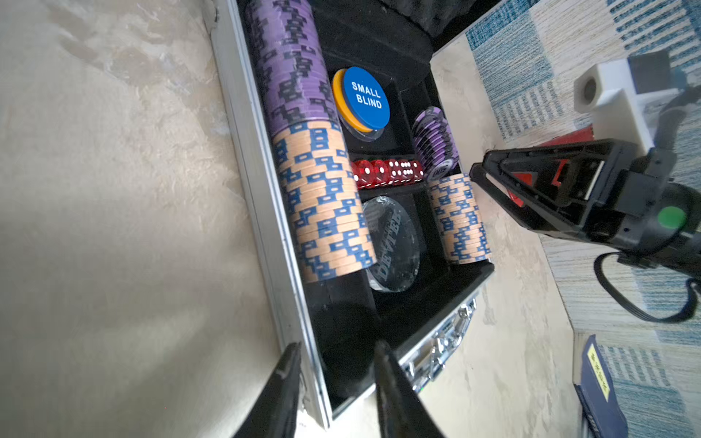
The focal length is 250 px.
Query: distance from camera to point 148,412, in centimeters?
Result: 8.7 centimeters
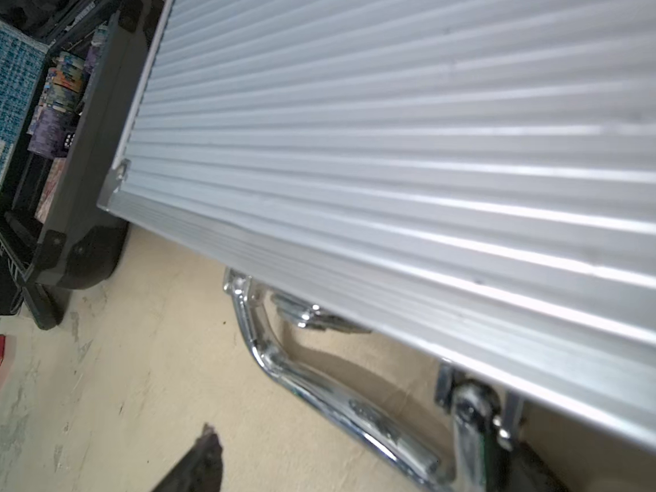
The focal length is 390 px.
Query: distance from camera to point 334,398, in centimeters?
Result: 13.2 centimeters
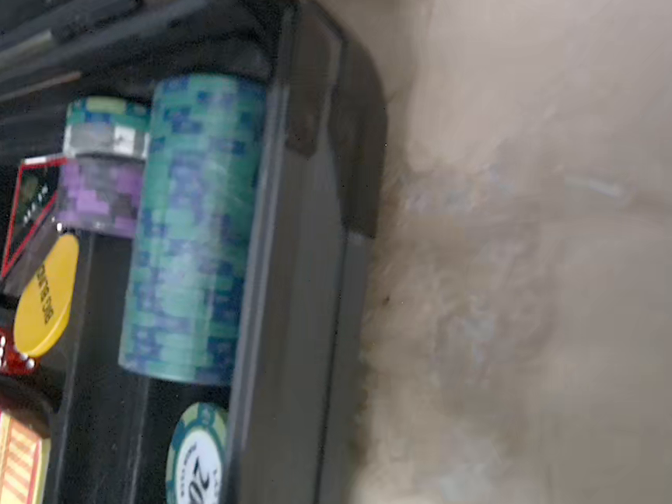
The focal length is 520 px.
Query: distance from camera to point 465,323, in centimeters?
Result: 13.1 centimeters
